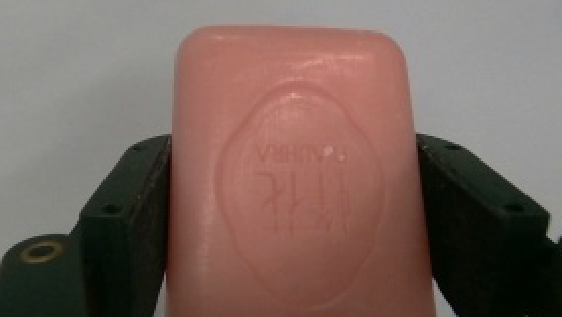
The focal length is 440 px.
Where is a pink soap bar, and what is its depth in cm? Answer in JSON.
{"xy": [301, 291], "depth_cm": 7.9}
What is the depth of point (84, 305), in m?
0.055
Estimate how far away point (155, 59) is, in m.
0.176
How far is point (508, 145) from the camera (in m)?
0.170
